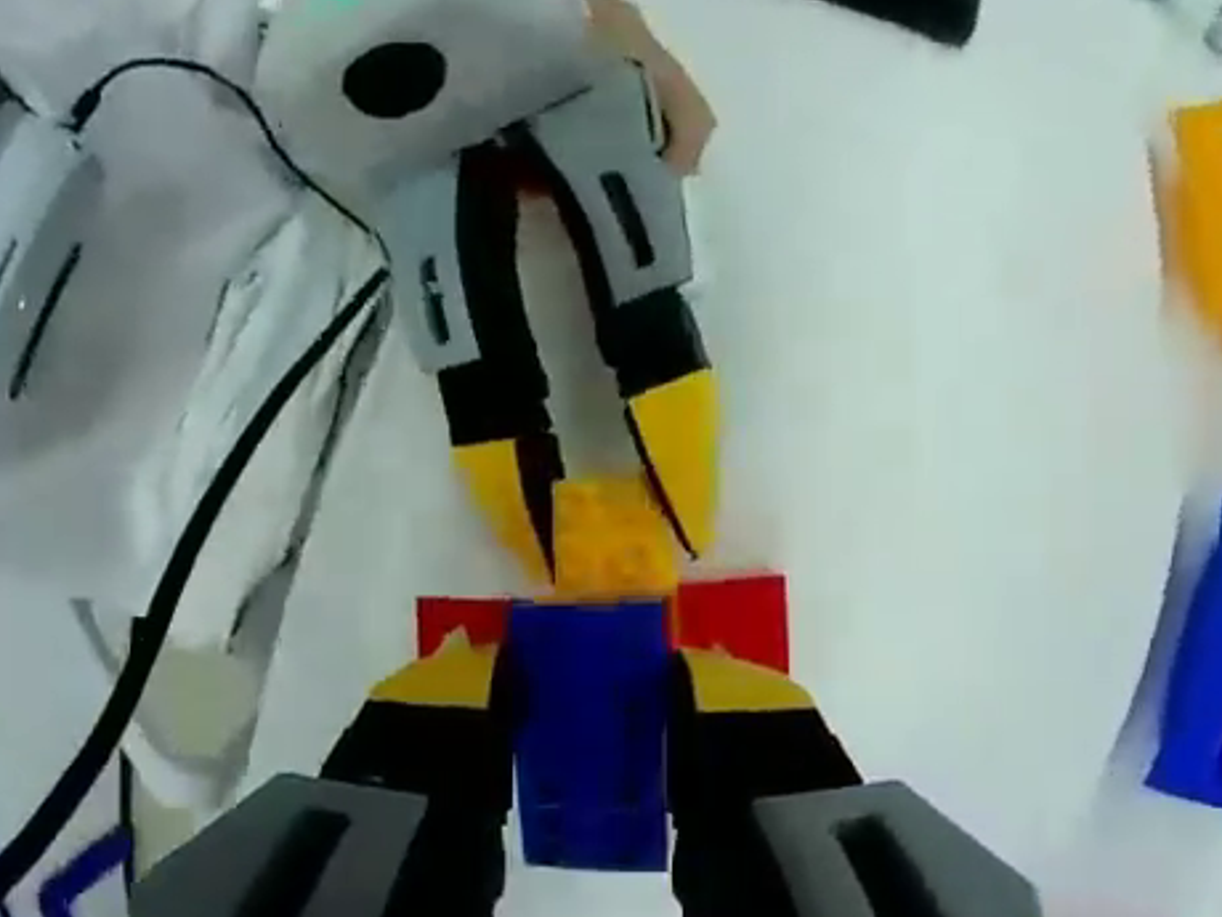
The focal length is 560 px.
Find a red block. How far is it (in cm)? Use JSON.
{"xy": [739, 615], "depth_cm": 14.1}
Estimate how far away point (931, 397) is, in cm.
17.0
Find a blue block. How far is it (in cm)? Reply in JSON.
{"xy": [591, 663], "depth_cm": 10.0}
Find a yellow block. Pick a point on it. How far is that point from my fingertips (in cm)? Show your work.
Where the fingertips would meet: pixel (635, 614), depth ~ 12.8 cm
Yellow block: pixel (614, 548), depth ~ 14.6 cm
Ahead = object depth - fingertip depth = 14.6 - 12.8 = 1.8 cm
Right of the fingertips ~ -0.4 cm
Down from the fingertips ~ -1.2 cm
Total distance = sqrt(ahead**2 + right**2 + down**2) = sqrt(1.8**2 + (-0.4)**2 + (-1.2)**2) = 2.2 cm
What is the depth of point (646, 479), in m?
0.148
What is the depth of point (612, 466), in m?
0.194
